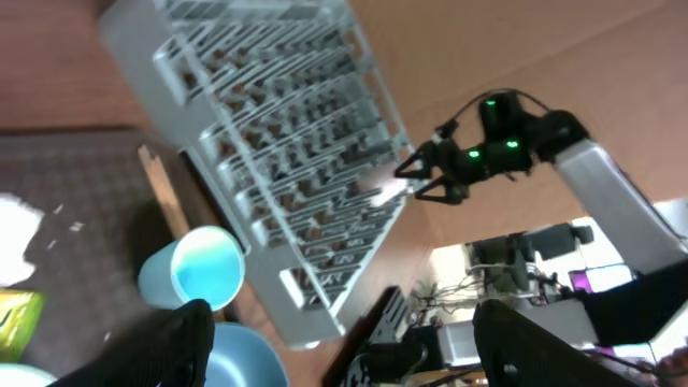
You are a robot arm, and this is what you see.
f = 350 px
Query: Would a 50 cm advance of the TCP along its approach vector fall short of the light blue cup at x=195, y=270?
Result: no
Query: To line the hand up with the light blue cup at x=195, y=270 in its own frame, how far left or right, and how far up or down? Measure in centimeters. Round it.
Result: left: 17 cm / down: 17 cm
